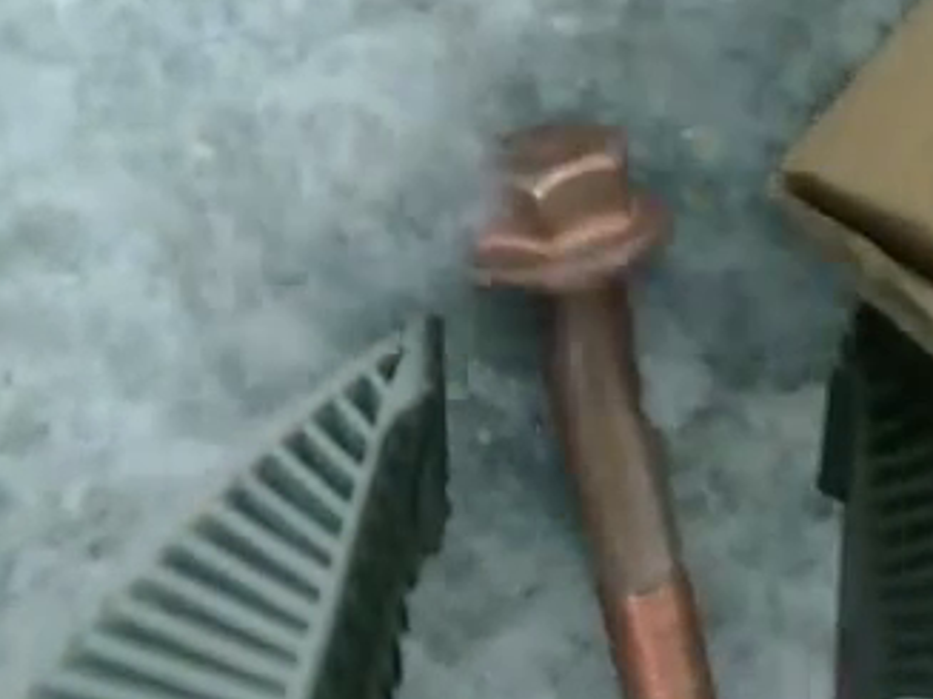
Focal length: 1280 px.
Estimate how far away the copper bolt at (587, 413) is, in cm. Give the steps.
Physical span ≈ 5.9 cm
Edge pixels: (553, 126), (620, 689)
Span in pixels = √((620 − 553)² + (689 − 126)²) = 567 px
Distance from the camera = focal length × physical span / span in pixels = 1280 × 5.9 / 567 = 13.3 cm
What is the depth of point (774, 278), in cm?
13.3
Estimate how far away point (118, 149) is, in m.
0.118
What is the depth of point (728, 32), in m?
0.128
